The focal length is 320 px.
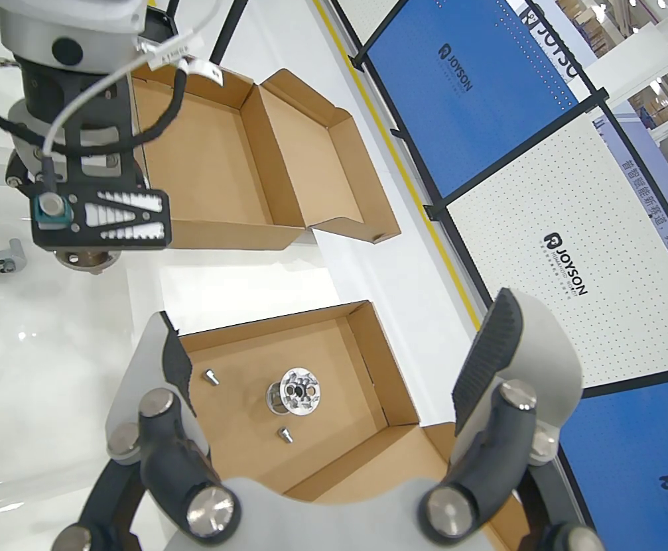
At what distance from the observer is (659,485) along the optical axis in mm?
1431

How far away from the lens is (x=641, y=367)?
151.4 centimetres

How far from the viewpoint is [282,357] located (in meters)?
0.447

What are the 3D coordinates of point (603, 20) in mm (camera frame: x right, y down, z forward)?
(2420, -2299, 2514)

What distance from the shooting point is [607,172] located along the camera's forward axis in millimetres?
1563

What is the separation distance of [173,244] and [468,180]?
2010 millimetres

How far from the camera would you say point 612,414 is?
5.216 ft

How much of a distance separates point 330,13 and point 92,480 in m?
3.259

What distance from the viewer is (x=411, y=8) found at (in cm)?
216.6

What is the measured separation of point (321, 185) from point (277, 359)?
31.7 centimetres

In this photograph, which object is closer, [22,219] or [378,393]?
[22,219]

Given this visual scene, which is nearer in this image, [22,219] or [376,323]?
[22,219]

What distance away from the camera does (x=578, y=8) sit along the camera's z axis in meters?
2.592

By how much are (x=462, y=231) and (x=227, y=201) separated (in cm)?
186.0

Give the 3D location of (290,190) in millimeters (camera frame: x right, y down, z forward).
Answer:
(-73, -133, 522)

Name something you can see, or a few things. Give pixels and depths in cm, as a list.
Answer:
- flanged hub [294,389]: 38.8 cm

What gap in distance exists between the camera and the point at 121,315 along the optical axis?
356 mm

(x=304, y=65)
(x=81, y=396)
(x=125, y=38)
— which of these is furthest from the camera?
(x=304, y=65)
